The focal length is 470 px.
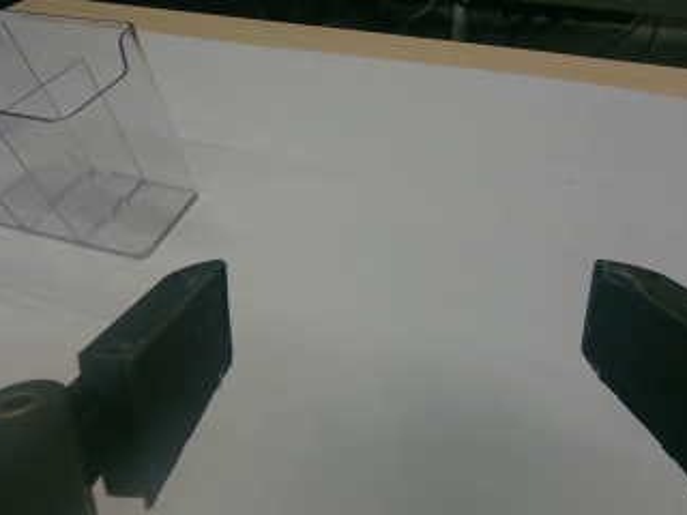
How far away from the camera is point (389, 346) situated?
0.21 m

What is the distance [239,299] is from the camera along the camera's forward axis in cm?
23.3

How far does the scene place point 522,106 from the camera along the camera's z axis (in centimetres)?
32.3

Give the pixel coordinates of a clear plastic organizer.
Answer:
[48, 138]

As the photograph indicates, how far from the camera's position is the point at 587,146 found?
28.9 centimetres

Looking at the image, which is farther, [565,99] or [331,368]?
[565,99]

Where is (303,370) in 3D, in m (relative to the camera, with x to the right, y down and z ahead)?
(-0.017, 0.049, 0.204)

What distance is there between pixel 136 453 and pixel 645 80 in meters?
0.45

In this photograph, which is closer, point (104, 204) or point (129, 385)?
point (129, 385)

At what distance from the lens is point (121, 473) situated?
2.67 inches

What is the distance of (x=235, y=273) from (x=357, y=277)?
64 mm

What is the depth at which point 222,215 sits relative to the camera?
274 millimetres

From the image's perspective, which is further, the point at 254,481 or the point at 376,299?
the point at 376,299

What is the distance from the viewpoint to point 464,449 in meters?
0.18

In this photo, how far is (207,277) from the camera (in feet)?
0.29

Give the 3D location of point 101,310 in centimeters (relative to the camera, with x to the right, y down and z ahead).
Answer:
(-11.9, 2.6, 23.6)

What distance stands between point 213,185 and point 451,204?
0.15 metres
